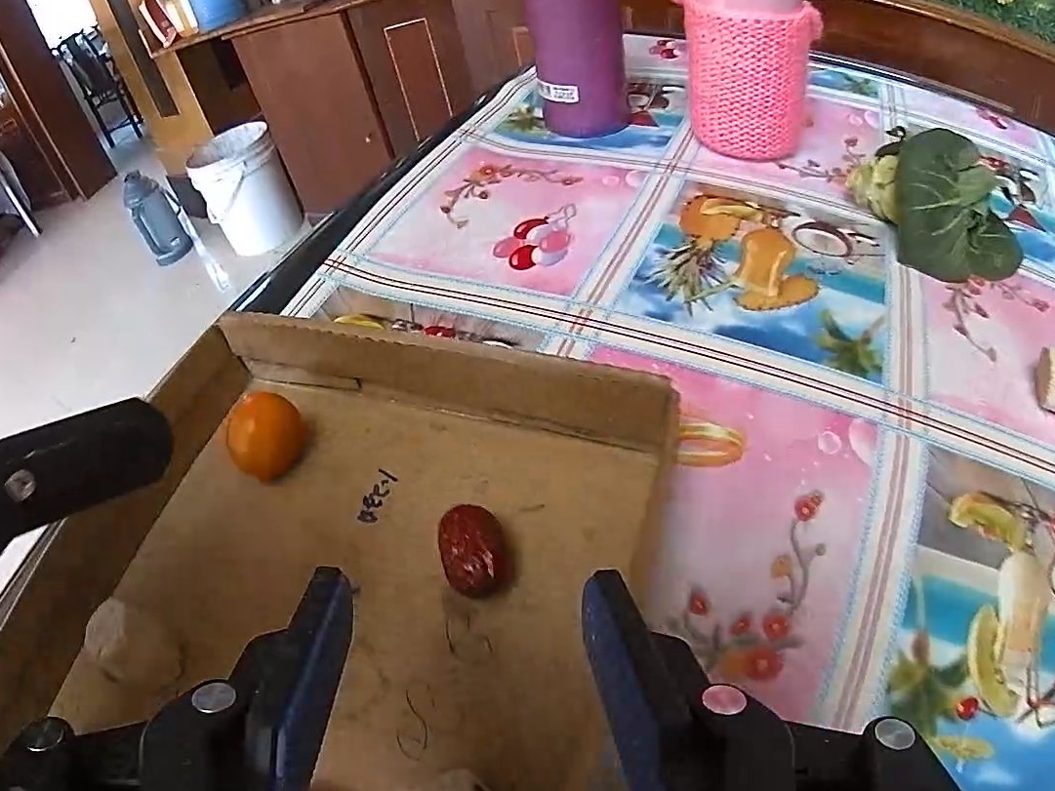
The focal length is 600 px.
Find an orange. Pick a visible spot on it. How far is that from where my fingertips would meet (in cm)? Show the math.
Where the fingertips would meet: at (468, 591), depth ≈ 12.9 cm
Orange: at (263, 433), depth ≈ 21.9 cm
Forward = object depth - fingertip depth = 21.9 - 12.9 = 9.0 cm
Right of the fingertips ≈ -7.7 cm
Down from the fingertips ≈ -3.4 cm
Total distance = √(forward² + right² + down²) = √(9.0² + (-7.7)² + (-3.4)²) = 12.3 cm
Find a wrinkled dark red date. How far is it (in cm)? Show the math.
Location: (474, 556)
Opposite edges: (461, 504), (484, 596)
Span in pixels = √((484 - 461)² + (596 - 504)²) = 95 px
Real span ≈ 3.0 cm
Depth = focal length · real span / span in pixels = 600 · 3.0 / 95 = 18.9 cm
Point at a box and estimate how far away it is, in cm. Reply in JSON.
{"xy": [561, 446], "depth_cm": 21.8}
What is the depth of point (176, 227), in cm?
192.3
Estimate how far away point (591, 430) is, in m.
0.211
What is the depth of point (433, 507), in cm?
21.3
